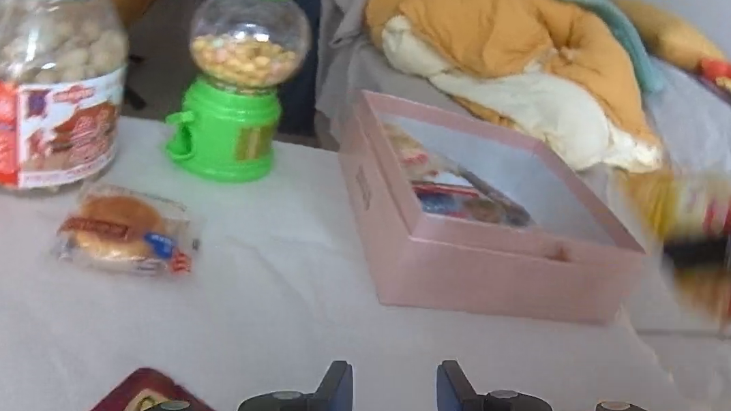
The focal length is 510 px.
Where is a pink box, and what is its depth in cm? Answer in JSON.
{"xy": [573, 268], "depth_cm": 33.1}
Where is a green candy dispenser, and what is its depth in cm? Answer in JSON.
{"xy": [251, 37], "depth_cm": 31.7}
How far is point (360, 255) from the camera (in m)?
0.343
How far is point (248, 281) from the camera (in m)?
0.285
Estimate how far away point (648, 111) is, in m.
1.089
